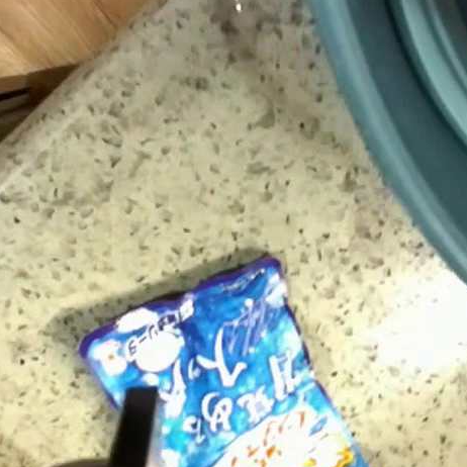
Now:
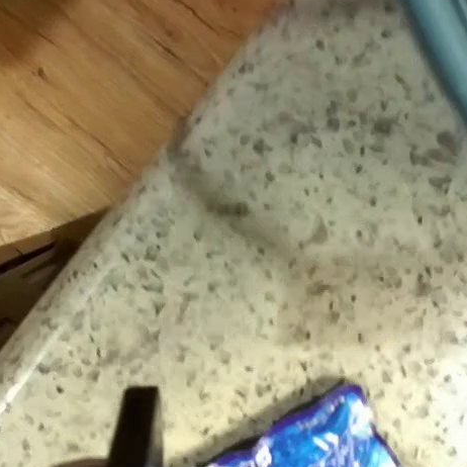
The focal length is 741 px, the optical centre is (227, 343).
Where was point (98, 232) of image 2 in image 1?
[69, 82]
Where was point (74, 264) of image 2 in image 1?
[43, 108]
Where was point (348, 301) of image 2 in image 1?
[282, 185]
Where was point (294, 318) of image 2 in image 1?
[233, 192]
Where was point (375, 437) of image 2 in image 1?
[285, 308]
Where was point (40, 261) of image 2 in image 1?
[12, 104]
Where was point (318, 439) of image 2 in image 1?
[236, 301]
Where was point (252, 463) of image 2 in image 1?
[176, 312]
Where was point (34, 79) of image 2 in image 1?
out of view
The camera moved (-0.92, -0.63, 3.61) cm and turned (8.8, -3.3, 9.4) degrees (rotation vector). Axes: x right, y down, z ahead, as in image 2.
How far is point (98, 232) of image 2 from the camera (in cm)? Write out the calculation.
Match in image 1: (69, 82)
Lens distortion: small
With the camera's turn undone = (69, 82) rotated by (-8.8, 3.3, -9.4) degrees = (89, 230)
Disparity in x = 89 − 98 = -9 px, too small to triangulate
Estimated depth ≈ 24.0 cm
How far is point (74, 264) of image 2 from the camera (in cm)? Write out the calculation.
Match in image 1: (43, 108)
Lens distortion: small
With the camera's turn undone = (43, 108) rotated by (-8.8, 3.3, -9.4) degrees = (68, 258)
Disparity in x = 68 − 74 = -6 px, too small to triangulate
Estimated depth ≈ 24.0 cm
